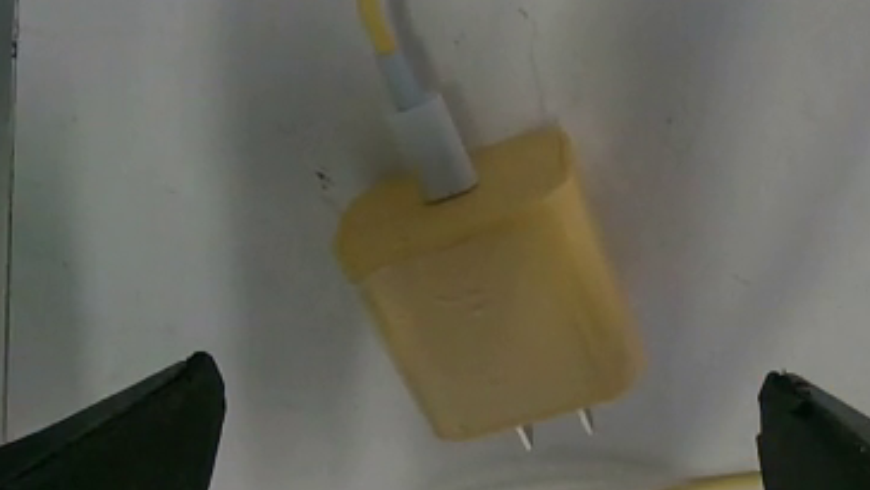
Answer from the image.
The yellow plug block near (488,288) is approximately 39 millimetres in width.
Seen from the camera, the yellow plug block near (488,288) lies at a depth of 151 millimetres.
